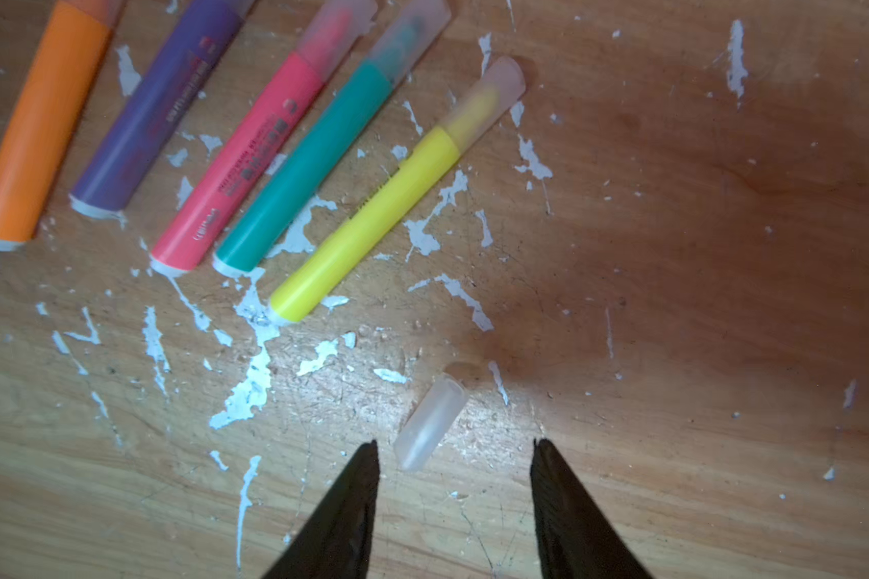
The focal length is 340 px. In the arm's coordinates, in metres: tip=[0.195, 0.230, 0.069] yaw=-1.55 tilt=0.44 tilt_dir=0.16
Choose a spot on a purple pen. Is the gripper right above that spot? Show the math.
Purple pen: pixel (210, 23)
Spot straight below the gripper: (460, 384)
Offset right in the picture ≈ -0.097 m
Offset up in the picture ≈ 0.136 m
Picture right, in the arm's axes = (cos(yaw), sin(yaw)) = (cos(-1.55), sin(-1.55)) = (0.021, -1.000)
Picture up, in the arm's axes = (-sin(yaw), cos(yaw)) = (1.000, 0.021)
Move = offset right · picture right + offset up · picture up = -0.097 · (0.021, -1.000) + 0.136 · (1.000, 0.021) = (0.134, 0.100) m
New position = tip + move = (0.195, 0.230) + (0.134, 0.100) = (0.329, 0.330) m
Distance to move = √(0.134² + 0.100²) = 0.167 m
Lined up (within 0.02 m)? 0.167 ≥ 0.02, so no
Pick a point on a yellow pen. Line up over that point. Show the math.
Yellow pen: pixel (492, 95)
Spot straight below the gripper: (460, 384)
Offset right in the picture ≈ 0.013 m
Offset up in the picture ≈ 0.109 m
Picture right, in the arm's axes = (cos(yaw), sin(yaw)) = (cos(-1.55), sin(-1.55)) = (0.021, -1.000)
Picture up, in the arm's axes = (-sin(yaw), cos(yaw)) = (1.000, 0.021)
Move = offset right · picture right + offset up · picture up = 0.013 · (0.021, -1.000) + 0.109 · (1.000, 0.021) = (0.109, -0.011) m
New position = tip + move = (0.195, 0.230) + (0.109, -0.011) = (0.304, 0.219) m
Distance to move = √(0.109² + (-0.011)²) = 0.110 m
Lined up before moving (within 0.02 m)? 0.110 ≥ 0.02, so no
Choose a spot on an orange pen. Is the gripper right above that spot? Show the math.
Orange pen: pixel (67, 59)
Spot straight below the gripper: (460, 384)
Offset right in the picture ≈ -0.157 m
Offset up in the picture ≈ 0.125 m
Picture right, in the arm's axes = (cos(yaw), sin(yaw)) = (cos(-1.55), sin(-1.55)) = (0.021, -1.000)
Picture up, in the arm's axes = (-sin(yaw), cos(yaw)) = (1.000, 0.021)
Move = offset right · picture right + offset up · picture up = -0.157 · (0.021, -1.000) + 0.125 · (1.000, 0.021) = (0.122, 0.160) m
New position = tip + move = (0.195, 0.230) + (0.122, 0.160) = (0.317, 0.390) m
Distance to move = √(0.122² + 0.160²) = 0.201 m
Lined up (within 0.02 m)? 0.201 ≥ 0.02, so no
